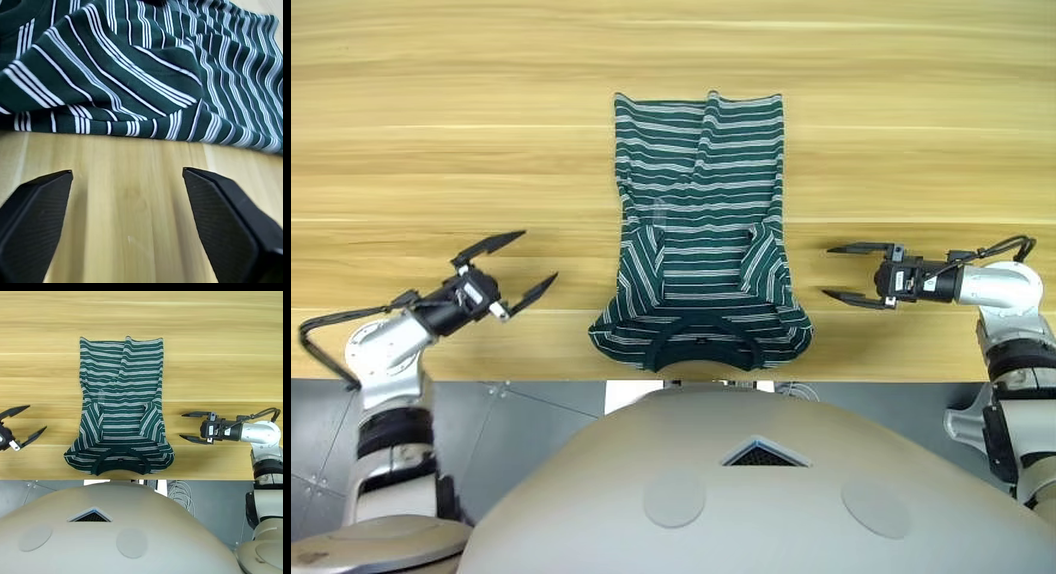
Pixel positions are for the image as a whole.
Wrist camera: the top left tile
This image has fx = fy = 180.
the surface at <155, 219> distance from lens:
12.4 cm
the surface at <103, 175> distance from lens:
12.5 cm
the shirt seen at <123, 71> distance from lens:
15.5 cm
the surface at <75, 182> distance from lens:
11.8 cm
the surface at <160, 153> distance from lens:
14.6 cm
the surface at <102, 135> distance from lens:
13.7 cm
